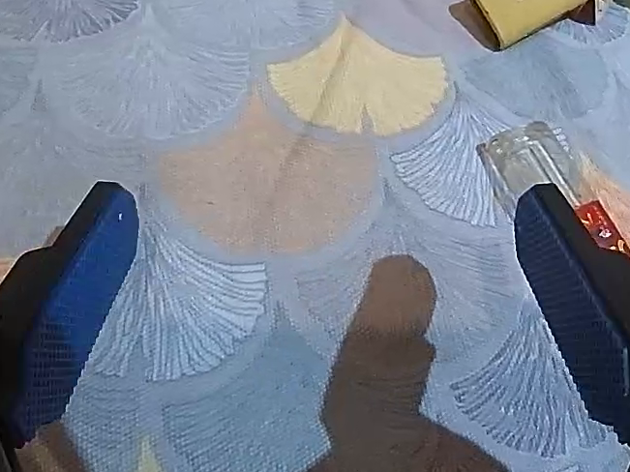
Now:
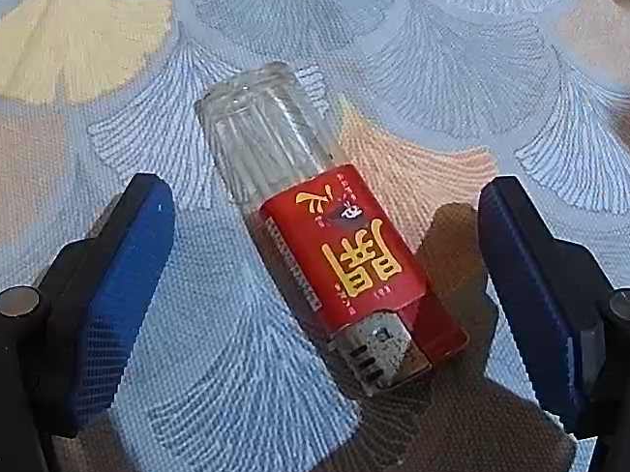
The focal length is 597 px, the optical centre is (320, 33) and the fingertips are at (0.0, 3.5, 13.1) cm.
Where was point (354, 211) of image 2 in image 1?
[607, 233]
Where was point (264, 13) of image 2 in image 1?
[518, 83]
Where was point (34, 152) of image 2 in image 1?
[347, 172]
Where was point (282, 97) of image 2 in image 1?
[544, 148]
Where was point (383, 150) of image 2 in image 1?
[613, 194]
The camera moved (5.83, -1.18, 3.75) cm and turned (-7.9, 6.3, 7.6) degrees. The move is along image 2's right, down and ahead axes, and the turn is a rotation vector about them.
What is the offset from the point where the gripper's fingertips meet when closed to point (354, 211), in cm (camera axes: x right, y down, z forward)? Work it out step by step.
Same point in image 1: (607, 233)
Lens distortion: too large to triangulate
Depth ≈ 11.5 cm
Right of the camera = (x − centre x) × depth ÷ focal length = (354 − 320) × 11.5 ÷ 597 = 0.7 cm
Down from the camera = (y − centre y) × depth ÷ focal length = (211 − 33) × 11.5 ÷ 597 = 3.4 cm
From the fingertips = (right, down, depth) − fingertips = (0.7, 3.4, 11.5) − (0.0, 3.5, 13.1) = (0.7, -0.1, -1.6) cm
Would closing now pinch that exact spot? yes
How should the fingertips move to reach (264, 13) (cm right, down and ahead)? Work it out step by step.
Same point in image 1: (518, 83)
Lens distortion: small
With the camera's turn undone = (518, 83) rotated by (7.9, -6.3, -7.6) degrees = (447, -21)
Shift in x = 447 − 264 = 183 px
Pixels from centre = 447 − 320 = 127 px
Depth = (focal length × move right − pixels from centre × move ahead) ÷ shift = (597 × 5.83 − 127 × 3.75) ÷ 183 = (3480.51 − 476.25) ÷ 183 = 3004.26 ÷ 183 = 16.4 cm
Right of the camera = (x − centre x) × depth ÷ focal length = (264 − 320) × 16.4 ÷ 597 = -1.5 cm
Down from the camera = (y − centre y) × depth ÷ focal length = (13 − 33) × 16.4 ÷ 597 = -0.5 cm
From the fingertips = (right, down, depth) − fingertips = (-1.5, -0.5, 16.4) − (0.0, 3.5, 13.1) = (-1.5, -4.0, 3.3) cm
Would closing now pinch that exact spot? no
